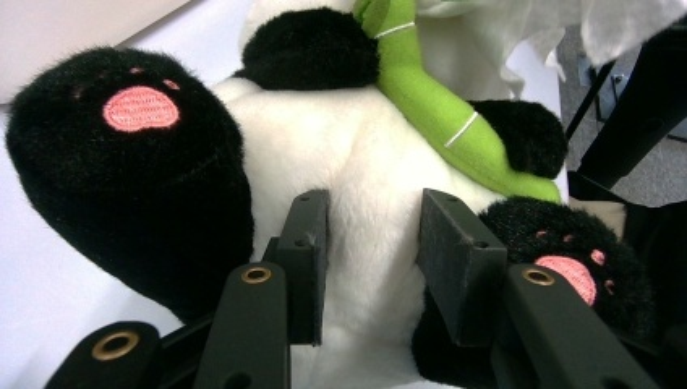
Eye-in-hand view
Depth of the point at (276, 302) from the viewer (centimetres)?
6.0 centimetres

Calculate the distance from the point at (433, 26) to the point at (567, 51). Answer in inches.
60.9 inches

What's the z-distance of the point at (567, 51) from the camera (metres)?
1.344 metres

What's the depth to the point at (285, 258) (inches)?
2.8 inches

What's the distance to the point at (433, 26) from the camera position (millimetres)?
134 millimetres

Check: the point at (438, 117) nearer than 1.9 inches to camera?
No

